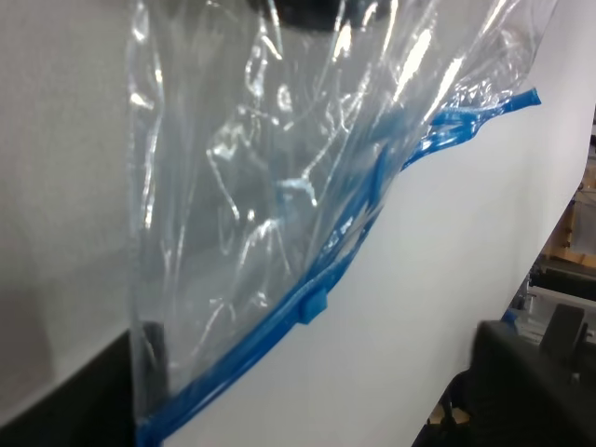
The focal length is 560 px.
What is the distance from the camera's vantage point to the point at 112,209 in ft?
0.459

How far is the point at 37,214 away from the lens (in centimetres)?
12.4

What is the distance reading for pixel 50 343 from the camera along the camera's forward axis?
133 mm

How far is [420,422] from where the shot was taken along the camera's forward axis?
0.386 meters

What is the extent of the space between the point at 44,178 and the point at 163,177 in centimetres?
3.4

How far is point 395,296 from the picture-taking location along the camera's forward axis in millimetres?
306

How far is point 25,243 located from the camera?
123mm

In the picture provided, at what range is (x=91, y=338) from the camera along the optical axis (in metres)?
0.142

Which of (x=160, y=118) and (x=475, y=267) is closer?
(x=160, y=118)

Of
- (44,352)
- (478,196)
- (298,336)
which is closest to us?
(44,352)

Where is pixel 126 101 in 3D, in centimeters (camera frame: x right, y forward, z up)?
(-4.3, 13.7, 3.0)

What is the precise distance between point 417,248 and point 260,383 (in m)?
0.143

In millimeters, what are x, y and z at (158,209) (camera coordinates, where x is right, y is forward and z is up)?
(-39, 153, 4)

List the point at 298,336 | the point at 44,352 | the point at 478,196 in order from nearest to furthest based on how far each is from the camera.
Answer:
the point at 44,352, the point at 298,336, the point at 478,196

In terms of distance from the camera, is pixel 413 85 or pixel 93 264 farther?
pixel 413 85

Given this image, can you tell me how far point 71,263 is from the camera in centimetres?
13.3

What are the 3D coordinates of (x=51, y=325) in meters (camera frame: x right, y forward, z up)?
(-0.059, 0.132, -0.023)

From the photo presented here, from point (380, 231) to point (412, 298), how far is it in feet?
0.232

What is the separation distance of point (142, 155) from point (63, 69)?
0.029 meters

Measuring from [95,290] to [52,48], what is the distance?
5.7cm

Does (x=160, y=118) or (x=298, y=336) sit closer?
(x=160, y=118)

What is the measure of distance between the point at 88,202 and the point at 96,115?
20 mm

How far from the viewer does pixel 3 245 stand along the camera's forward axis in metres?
0.119
